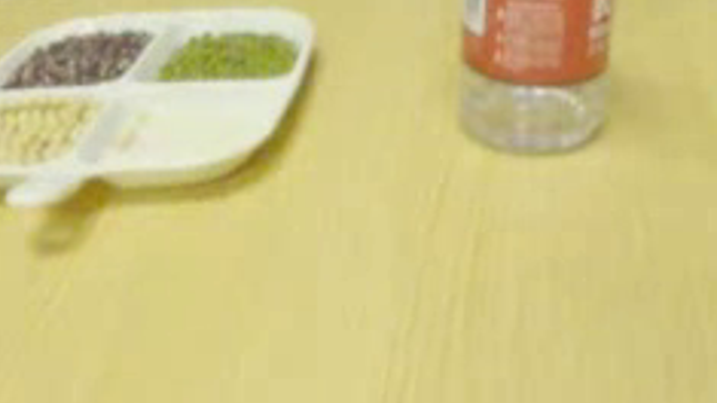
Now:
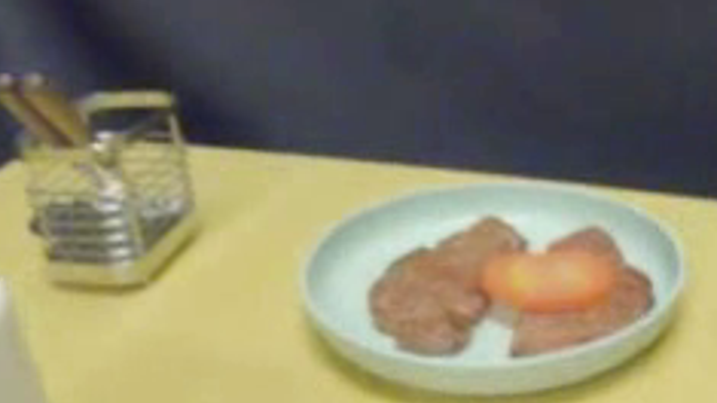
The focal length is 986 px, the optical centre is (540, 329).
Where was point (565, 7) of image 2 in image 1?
out of view
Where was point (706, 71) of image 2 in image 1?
out of view
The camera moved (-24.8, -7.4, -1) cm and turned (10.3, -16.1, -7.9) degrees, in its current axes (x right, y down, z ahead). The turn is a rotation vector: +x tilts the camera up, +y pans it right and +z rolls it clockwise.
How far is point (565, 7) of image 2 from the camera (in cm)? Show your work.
Match in image 1: out of view, so can't triangulate
Depth by eye ≈ 71.4 cm
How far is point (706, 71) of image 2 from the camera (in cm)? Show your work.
Match in image 1: out of view, so can't triangulate
Depth by eye ≈ 71.8 cm
